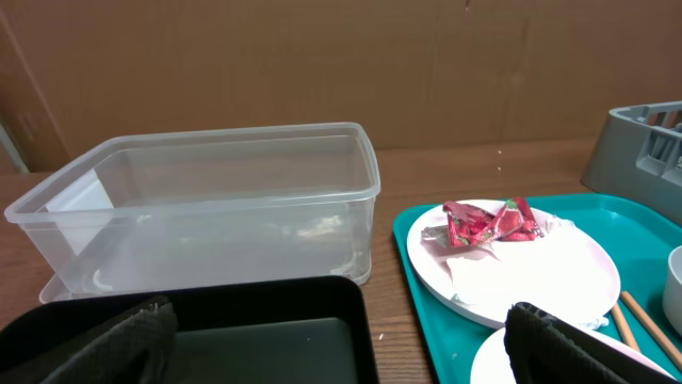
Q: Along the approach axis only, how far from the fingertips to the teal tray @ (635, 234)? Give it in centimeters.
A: Something like 25.4 centimeters.
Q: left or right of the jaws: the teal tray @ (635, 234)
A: From what I can see, right.
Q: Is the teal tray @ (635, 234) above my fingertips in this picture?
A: Yes.
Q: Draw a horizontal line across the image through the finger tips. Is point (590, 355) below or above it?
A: In the image, point (590, 355) is below the finger tips.
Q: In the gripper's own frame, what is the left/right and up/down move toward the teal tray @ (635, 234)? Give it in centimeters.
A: Shift 32.9 centimeters to the right and 13.8 centimeters down.
